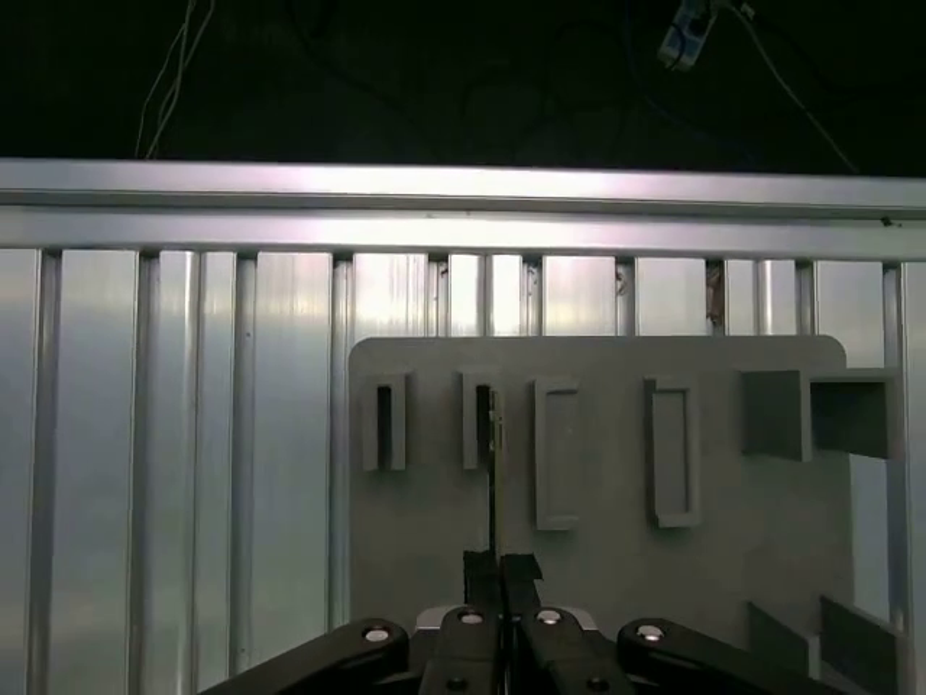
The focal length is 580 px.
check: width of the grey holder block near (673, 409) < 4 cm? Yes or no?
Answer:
yes
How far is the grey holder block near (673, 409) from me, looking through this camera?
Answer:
The estimated depth of the grey holder block near (673, 409) from the camera is 22.6 cm.
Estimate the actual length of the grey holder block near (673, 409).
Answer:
The overall length of the grey holder block near (673, 409) works out to 5.8 cm.
